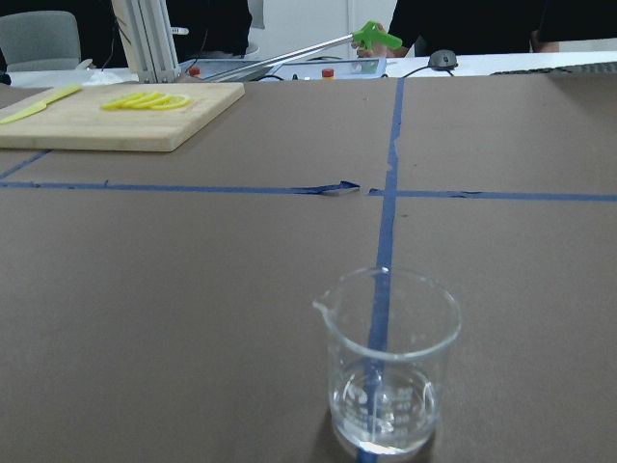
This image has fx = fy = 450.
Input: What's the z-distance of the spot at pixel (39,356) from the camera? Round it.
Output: About 0.24 m.
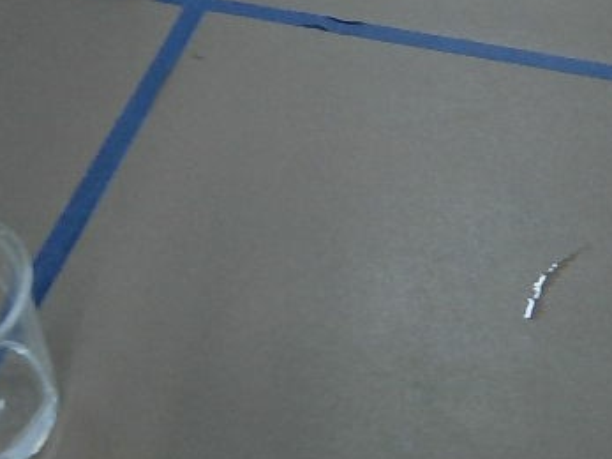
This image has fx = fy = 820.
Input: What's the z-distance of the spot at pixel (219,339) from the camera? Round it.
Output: About 0.25 m.
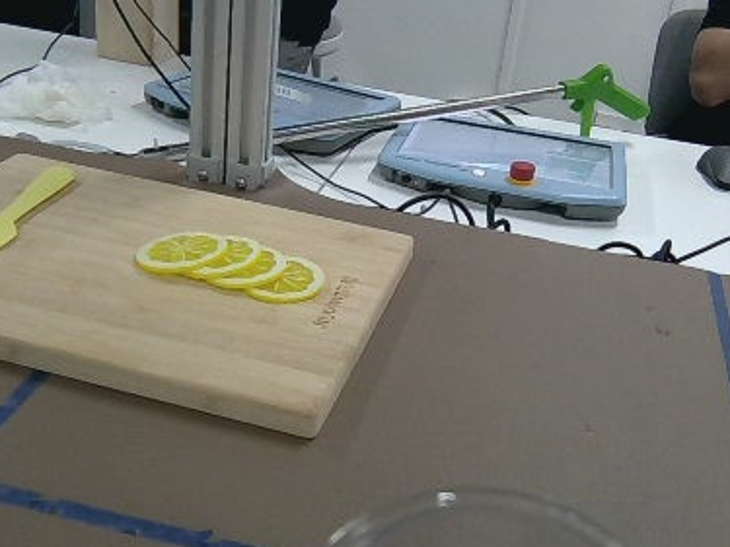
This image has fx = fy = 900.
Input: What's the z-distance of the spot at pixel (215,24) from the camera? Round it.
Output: About 0.69 m.
